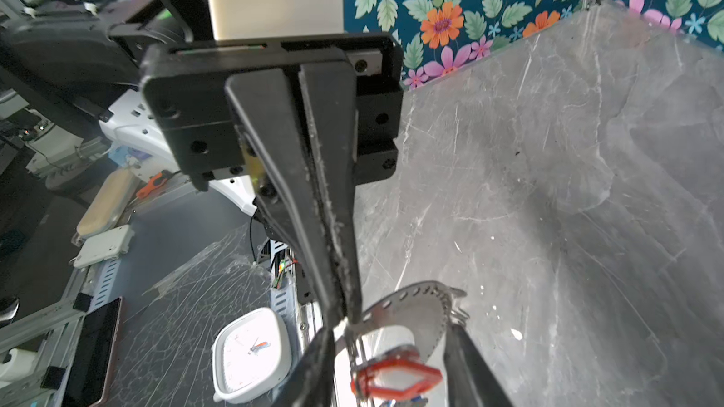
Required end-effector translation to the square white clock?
Left by 7.1 inches, down by 11.7 inches, forward by 8.0 inches

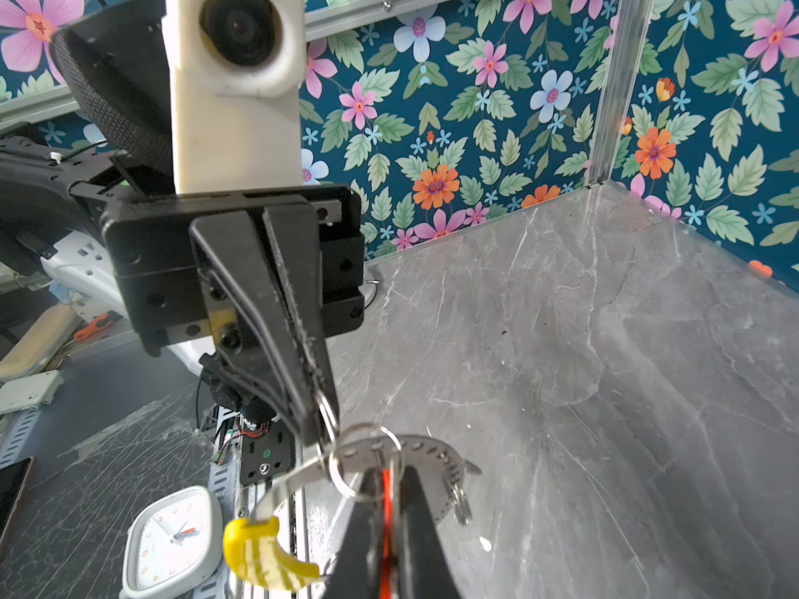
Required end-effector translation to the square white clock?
Left by 9.1 inches, down by 12.7 inches, forward by 5.9 inches

